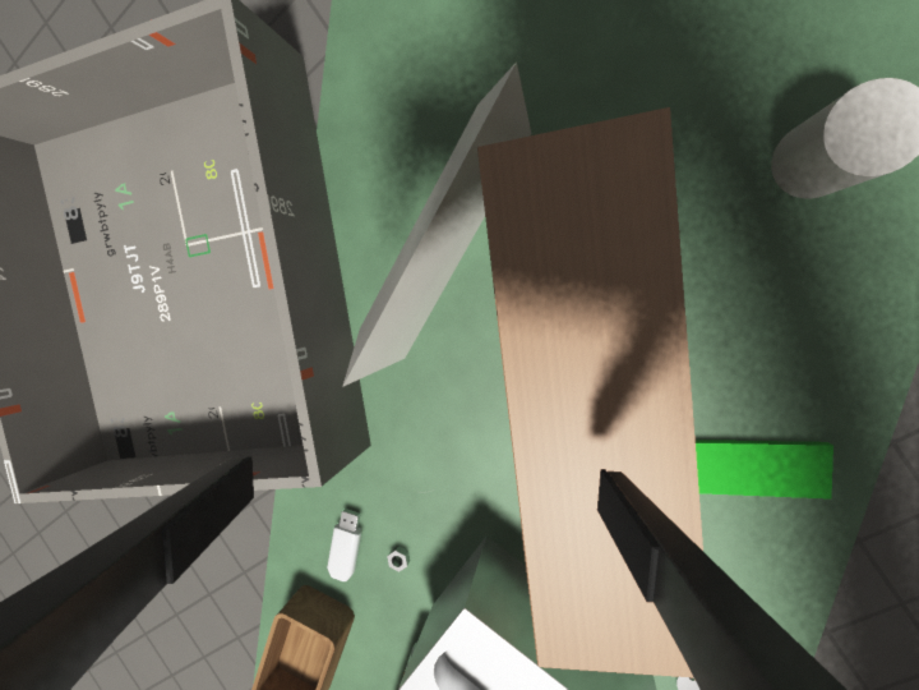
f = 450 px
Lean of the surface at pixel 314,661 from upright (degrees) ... 90
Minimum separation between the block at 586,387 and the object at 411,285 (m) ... 0.014
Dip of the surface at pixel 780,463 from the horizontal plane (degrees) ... 0
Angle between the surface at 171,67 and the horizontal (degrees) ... 90
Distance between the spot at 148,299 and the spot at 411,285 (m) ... 0.224
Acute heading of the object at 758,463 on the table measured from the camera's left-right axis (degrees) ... 3
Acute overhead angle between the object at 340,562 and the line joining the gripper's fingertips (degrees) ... 80
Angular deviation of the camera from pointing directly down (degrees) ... 15
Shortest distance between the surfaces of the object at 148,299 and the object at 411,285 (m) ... 0.006
